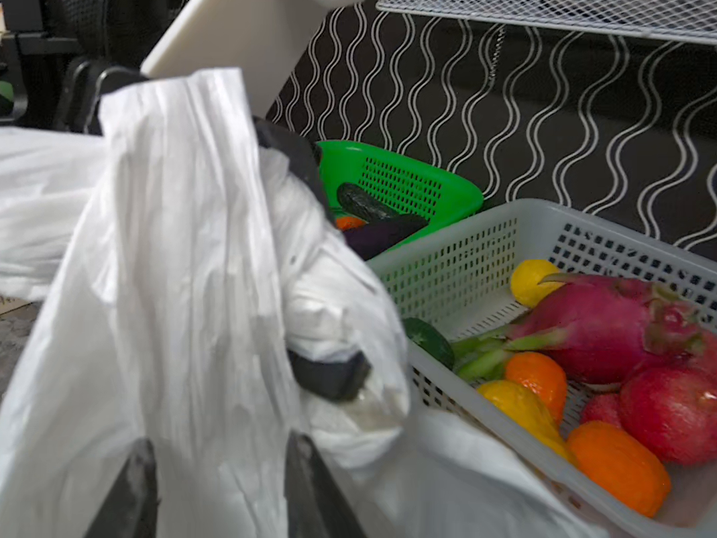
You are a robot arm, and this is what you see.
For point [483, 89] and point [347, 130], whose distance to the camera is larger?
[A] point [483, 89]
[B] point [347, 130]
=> B
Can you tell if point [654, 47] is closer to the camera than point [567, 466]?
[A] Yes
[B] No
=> B
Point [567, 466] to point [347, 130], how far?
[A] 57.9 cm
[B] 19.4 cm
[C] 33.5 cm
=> A
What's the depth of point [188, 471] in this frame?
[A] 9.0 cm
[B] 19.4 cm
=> A
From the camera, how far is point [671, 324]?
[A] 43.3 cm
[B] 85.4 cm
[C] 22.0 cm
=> A
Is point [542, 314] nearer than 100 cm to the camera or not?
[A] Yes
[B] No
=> A
